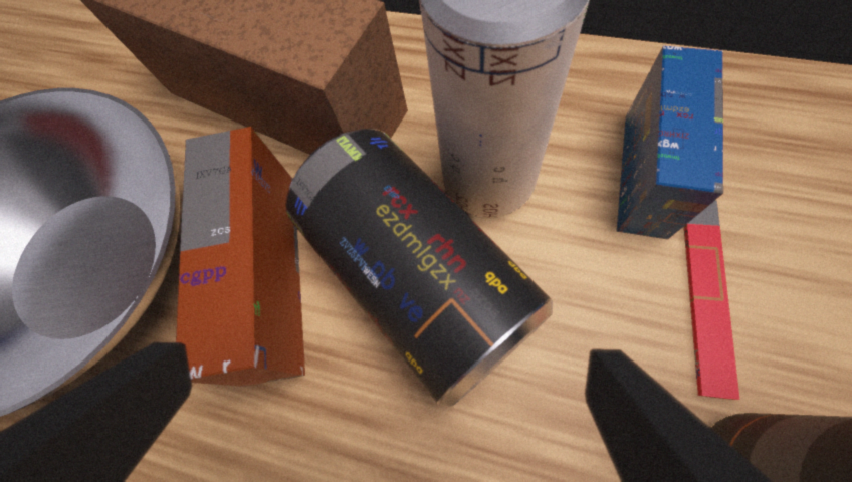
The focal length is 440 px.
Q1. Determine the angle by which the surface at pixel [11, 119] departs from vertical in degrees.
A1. 30°

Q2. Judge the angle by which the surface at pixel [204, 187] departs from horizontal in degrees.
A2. 0°

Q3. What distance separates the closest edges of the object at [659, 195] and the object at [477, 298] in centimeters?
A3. 6.2 cm

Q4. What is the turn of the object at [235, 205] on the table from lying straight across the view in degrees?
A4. 81°

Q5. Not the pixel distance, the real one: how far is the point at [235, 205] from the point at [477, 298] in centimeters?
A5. 11.7 cm

